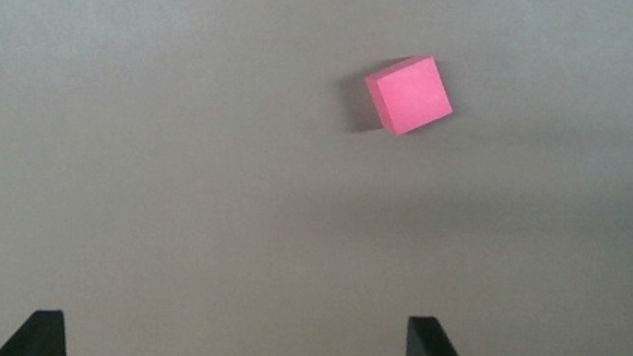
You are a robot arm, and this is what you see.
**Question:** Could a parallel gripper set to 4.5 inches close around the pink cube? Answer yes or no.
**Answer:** yes

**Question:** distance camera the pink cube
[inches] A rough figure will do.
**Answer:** 22

